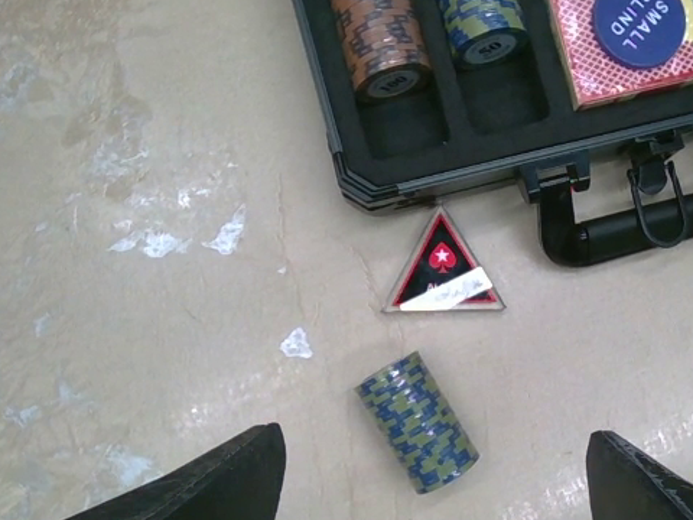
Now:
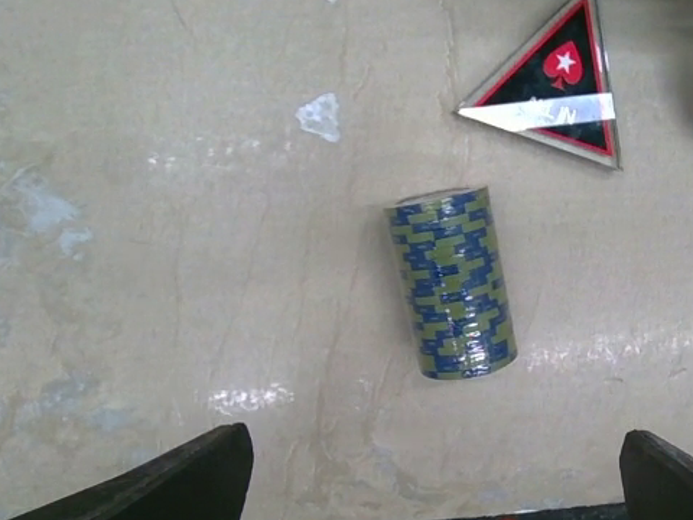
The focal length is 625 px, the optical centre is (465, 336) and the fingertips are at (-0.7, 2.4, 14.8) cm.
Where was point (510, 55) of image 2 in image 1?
[406, 264]
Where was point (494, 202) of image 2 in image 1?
[427, 359]
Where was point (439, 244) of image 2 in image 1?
[395, 398]
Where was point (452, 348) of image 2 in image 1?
[429, 466]
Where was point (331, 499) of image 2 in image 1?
out of view
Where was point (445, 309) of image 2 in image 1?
[414, 440]
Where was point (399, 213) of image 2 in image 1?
[363, 387]
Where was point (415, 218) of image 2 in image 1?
[374, 387]
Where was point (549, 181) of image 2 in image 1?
[462, 332]
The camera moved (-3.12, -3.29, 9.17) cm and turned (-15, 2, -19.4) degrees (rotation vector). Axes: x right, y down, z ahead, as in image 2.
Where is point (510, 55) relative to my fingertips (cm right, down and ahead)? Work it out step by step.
Match in image 1: (406, 264)
Lens distortion: small
Without the rotation = (406, 264) rotated by (15, -2, 19.4) degrees = (438, 70)
Shift in x = 438 - 510 = -72 px
Pixels from centre = 438 - 465 = -27 px
Depth = (focal length * move right - pixels from centre * move ahead) / shift = (625 * (-3.12) - (-27) * 9.17) / (-72) = (-1950 - (-247.59)) / (-72) = -1702.41 / (-72) = 23.6 cm
Right of the camera = (x - centre x) * depth / focal length = (510 - 465) * 23.6 / 625 = 1.7 cm
Down from the camera = (y - centre y) * depth / focal length = (55 - 336) * 23.6 / 625 = -10.6 cm
From the fingertips = (right, down, depth) - fingertips = (1.7, -10.6, 23.6) - (-0.7, 2.4, 14.8) = (2.4, -13.0, 8.8) cm
Would the fingertips close on that exact spot? no
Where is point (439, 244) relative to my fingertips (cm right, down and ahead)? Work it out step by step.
Match in image 1: (395, 398)
Lens distortion: small
Without the rotation = (395, 398) rotated by (15, -2, 19.4) degrees = (383, 205)
Shift in x = 383 - 439 = -56 px
Pixels from centre = 383 - 465 = -82 px
Depth = (focal length * move right - pixels from centre * move ahead) / shift = (625 * (-3.12) - (-82) * 9.17) / (-56) = (-1950 - (-751.94)) / (-56) = -1198.06 / (-56) = 21.4 cm
Right of the camera = (x - centre x) * depth / focal length = (439 - 465) * 21.4 / 625 = -0.9 cm
Down from the camera = (y - centre y) * depth / focal length = (244 - 336) * 21.4 / 625 = -3.2 cm
From the fingertips = (right, down, depth) - fingertips = (-0.9, -3.2, 21.4) - (-0.7, 2.4, 14.8) = (-0.2, -5.6, 6.6) cm
Would the fingertips close on that exact spot? no
